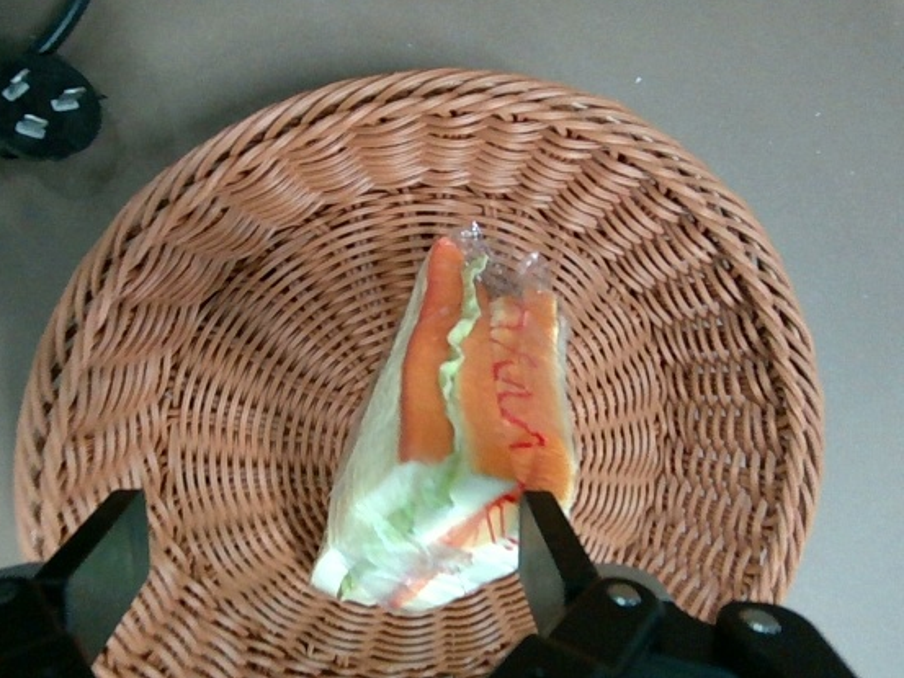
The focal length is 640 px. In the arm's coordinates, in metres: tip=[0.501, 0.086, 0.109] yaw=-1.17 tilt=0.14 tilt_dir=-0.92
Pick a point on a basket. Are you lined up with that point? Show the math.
Basket: at (214, 343)
Spot straight below the gripper: (323, 400)
Error right in the picture ≈ -0.041 m
Error up in the picture ≈ 0.024 m
Picture right, in the arm's axes = (cos(yaw), sin(yaw)) = (cos(-1.17), sin(-1.17)) = (0.390, -0.921)
Picture up, in the arm's axes = (-sin(yaw), cos(yaw)) = (0.921, 0.390)
Move = error right × picture right + error up × picture up = -0.041 × (0.390, -0.921) + 0.024 × (0.921, 0.390) = (0.006, 0.047) m
Goal = tip + move = (0.501, 0.086) + (0.006, 0.047) = (0.507, 0.133) m
Length of the move = √(0.006² + 0.047²) = 0.047 m
Lined up (within 0.02 m)? 0.047 ≥ 0.02, so no
